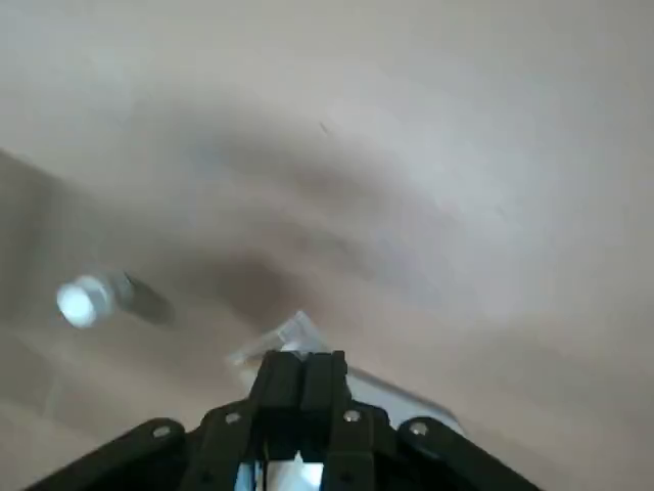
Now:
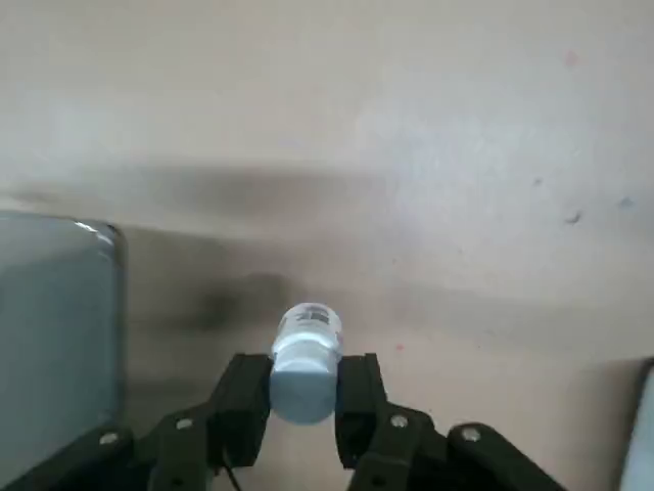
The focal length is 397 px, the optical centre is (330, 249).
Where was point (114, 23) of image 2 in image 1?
[47, 43]
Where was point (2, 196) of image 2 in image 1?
out of view
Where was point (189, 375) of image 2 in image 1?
[37, 298]
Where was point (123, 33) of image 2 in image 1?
[51, 51]
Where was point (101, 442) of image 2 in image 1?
on the gripper
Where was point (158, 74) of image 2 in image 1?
[68, 87]
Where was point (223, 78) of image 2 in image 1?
[110, 104]
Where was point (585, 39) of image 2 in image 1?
[354, 158]
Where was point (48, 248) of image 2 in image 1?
out of view
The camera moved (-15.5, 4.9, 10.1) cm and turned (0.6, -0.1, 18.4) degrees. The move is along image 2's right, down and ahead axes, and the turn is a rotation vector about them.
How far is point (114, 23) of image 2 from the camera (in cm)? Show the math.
In image 1: (47, 43)
Lens distortion: small
Corrected for the turn = (47, 43) rotated by (-0.6, 0.1, -18.4) degrees = (0, 147)
Disparity in y = 147 − 23 = 124 px
Pixels from centre = 147 − 249 = -102 px
Depth = (focal length × move down − pixels from centre × move ahead) ÷ disparity = (397 × 4.9 − (-102) × 10.1) ÷ 124 = (1945.3 − (-1030.2)) ÷ 124 = 2975.5 ÷ 124 = 24.0 cm
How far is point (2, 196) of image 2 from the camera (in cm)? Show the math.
In image 1: out of view, so can't triangulate
Estimated depth ≈ 26.0 cm
